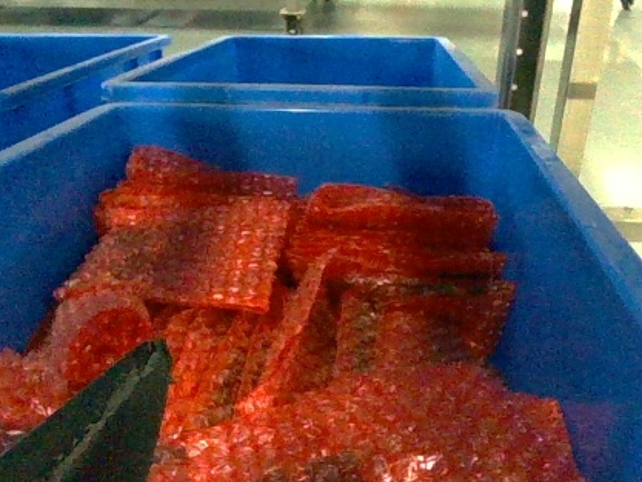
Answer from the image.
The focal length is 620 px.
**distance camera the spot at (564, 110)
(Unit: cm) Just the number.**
76.0

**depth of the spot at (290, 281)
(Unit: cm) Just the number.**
41.8

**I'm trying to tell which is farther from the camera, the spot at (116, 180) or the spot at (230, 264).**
spot at (116, 180)

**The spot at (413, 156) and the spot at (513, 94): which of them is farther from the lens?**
spot at (513, 94)

